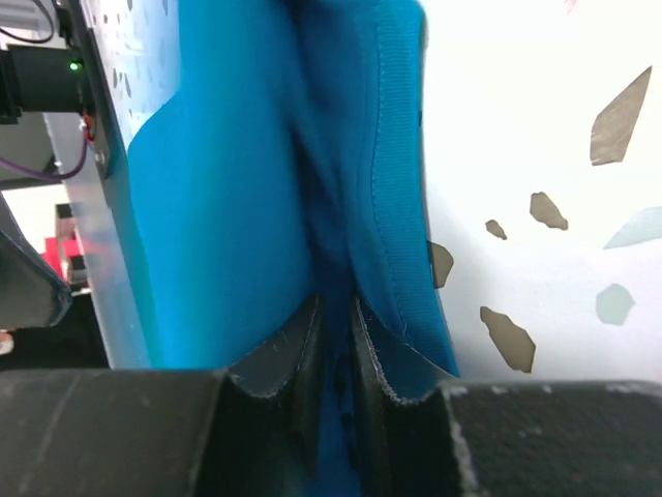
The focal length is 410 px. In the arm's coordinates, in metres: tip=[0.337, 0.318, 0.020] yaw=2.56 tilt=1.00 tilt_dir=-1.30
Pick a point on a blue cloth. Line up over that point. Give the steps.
Blue cloth: at (259, 185)
Spot straight below the gripper: (336, 303)
Gap right in the picture ≈ -0.015 m
Gap up in the picture ≈ 0.043 m
Picture right, in the arm's axes = (cos(yaw), sin(yaw)) = (cos(2.56), sin(2.56)) = (-0.836, 0.549)
Picture up, in the arm's axes = (-sin(yaw), cos(yaw)) = (-0.549, -0.836)
Move = gap right * picture right + gap up * picture up = -0.015 * (-0.836, 0.549) + 0.043 * (-0.549, -0.836) = (-0.011, -0.044) m
Target = tip + move = (0.337, 0.318) + (-0.011, -0.044) = (0.326, 0.274) m
Distance to move = sqrt((-0.011)^2 + (-0.044)^2) = 0.045 m
Already lined up (within 0.02 m)? 0.045 >= 0.02, so no
